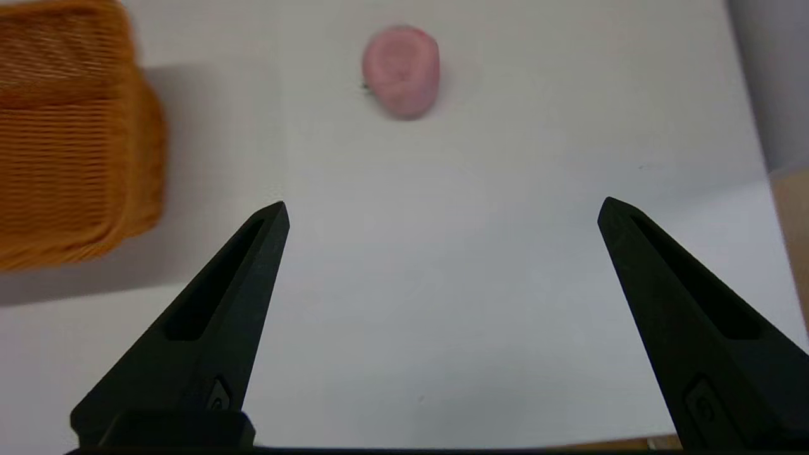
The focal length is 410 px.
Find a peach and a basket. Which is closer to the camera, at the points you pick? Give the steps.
Peach: pixel (401, 71), depth ≈ 31.9 cm
Basket: pixel (69, 157), depth ≈ 35.8 cm
Depths: 31.9 < 35.8
Closer to the camera: peach
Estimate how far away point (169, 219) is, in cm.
34.9
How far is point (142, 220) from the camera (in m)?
0.32
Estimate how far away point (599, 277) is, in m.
0.33
